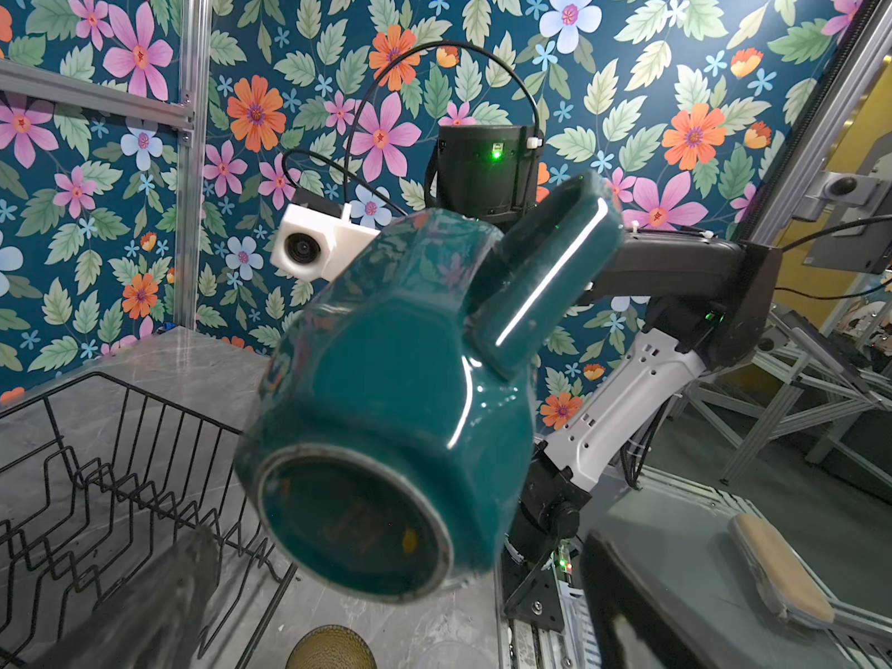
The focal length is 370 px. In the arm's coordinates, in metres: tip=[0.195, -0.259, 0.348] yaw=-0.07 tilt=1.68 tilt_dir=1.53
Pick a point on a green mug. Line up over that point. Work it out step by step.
Green mug: at (383, 456)
Spot straight below the gripper: (394, 554)
Error right in the picture: about -0.009 m
Error up in the picture: about -0.009 m (measured parallel to the ground, though from here the point appears above the landing spot)
Picture right, in the arm's axes = (cos(yaw), sin(yaw)) = (cos(-0.07), sin(-0.07)) = (0.998, -0.070)
Picture up, in the arm's axes = (-sin(yaw), cos(yaw)) = (0.070, 0.998)
Move = error right * picture right + error up * picture up = -0.009 * (0.998, -0.070) + (-0.009) * (0.070, 0.998) = (-0.010, -0.008) m
New position = tip + move = (0.195, -0.259) + (-0.010, -0.008) = (0.185, -0.267) m
Length of the move = sqrt((-0.010)^2 + (-0.008)^2) = 0.013 m
Lined up already (within 0.02 m)? 0.013 < 0.02, so yes
